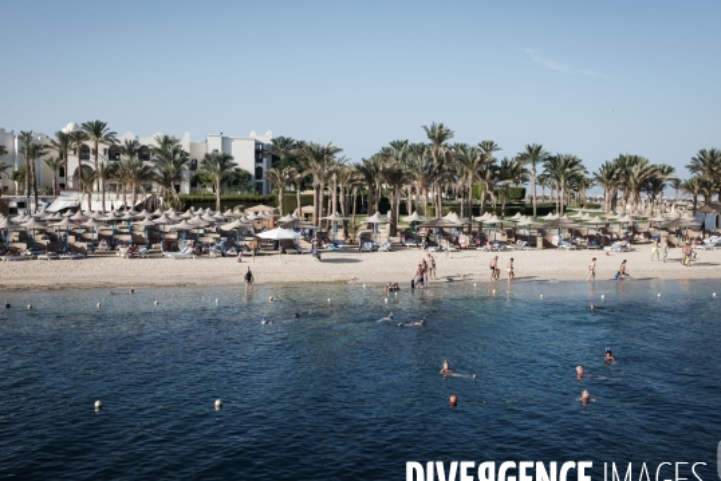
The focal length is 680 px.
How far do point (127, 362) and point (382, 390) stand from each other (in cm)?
847

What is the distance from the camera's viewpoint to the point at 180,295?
3414 cm

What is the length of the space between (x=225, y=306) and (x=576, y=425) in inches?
734

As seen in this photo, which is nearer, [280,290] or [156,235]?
[280,290]

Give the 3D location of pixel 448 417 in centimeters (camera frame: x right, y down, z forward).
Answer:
(225, 454, 1752)

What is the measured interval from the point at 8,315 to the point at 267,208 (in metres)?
45.4

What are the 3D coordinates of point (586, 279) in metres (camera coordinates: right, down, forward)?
(13.32, 2.29, 40.34)

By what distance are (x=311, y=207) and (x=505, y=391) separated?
57950mm

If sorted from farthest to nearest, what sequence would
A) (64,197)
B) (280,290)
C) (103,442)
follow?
(64,197) > (280,290) > (103,442)

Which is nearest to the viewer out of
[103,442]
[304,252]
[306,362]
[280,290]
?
[103,442]

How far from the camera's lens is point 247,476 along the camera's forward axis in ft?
46.3

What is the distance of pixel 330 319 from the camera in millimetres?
28752

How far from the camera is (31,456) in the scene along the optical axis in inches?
584

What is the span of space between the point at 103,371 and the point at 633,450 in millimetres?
15000

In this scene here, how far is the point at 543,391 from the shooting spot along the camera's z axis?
64.1 ft

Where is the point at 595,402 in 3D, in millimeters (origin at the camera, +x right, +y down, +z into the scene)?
(6404, 4416, 18649)

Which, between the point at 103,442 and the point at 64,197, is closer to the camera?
the point at 103,442

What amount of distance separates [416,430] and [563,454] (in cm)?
343

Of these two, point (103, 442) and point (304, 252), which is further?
point (304, 252)

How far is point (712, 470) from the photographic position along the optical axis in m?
14.6

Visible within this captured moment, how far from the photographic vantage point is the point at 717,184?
237ft

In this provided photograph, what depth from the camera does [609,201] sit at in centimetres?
7498

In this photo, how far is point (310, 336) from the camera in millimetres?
25778
